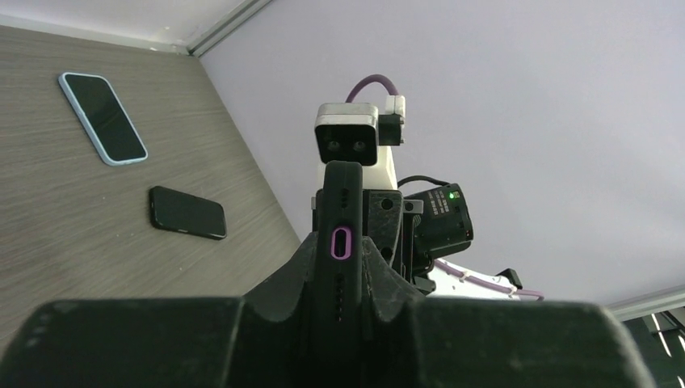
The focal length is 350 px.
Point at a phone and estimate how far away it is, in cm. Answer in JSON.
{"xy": [91, 96], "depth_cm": 53.6}
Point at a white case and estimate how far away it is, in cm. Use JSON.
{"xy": [110, 162], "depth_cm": 52.1}
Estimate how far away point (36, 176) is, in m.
0.430
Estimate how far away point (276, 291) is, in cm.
8.2
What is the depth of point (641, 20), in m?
0.668
